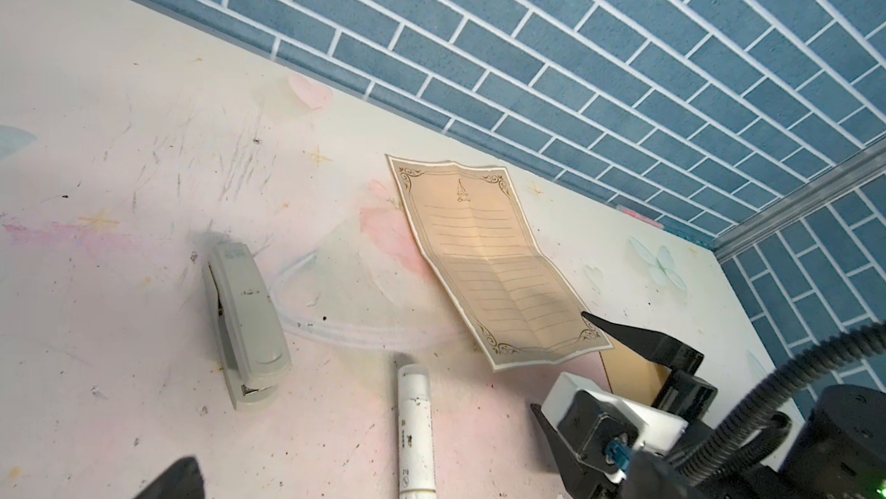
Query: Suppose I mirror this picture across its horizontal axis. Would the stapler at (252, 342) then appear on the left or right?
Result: left
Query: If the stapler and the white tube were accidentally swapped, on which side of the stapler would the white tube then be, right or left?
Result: left
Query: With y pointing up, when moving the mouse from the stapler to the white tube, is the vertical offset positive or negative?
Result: negative
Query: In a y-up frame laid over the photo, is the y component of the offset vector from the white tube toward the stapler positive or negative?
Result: positive
